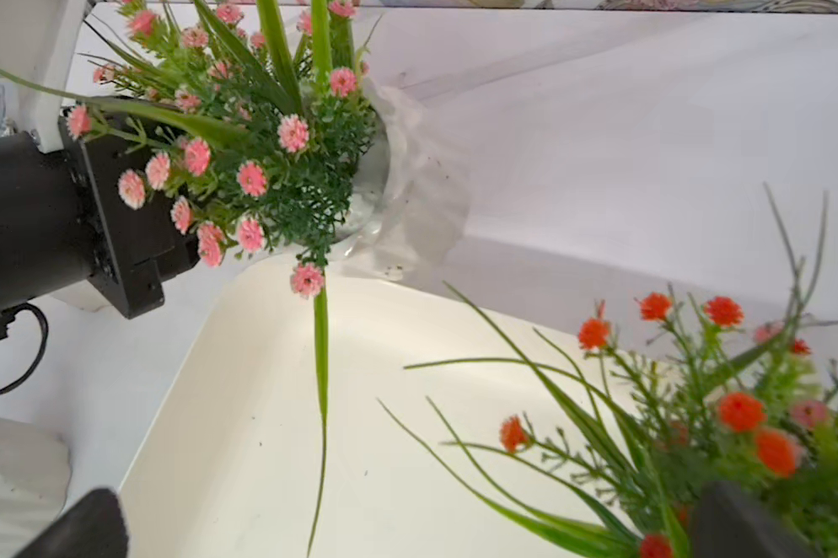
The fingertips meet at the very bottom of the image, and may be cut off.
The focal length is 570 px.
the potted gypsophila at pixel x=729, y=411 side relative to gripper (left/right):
right
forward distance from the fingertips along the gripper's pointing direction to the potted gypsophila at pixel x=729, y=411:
4.4 cm
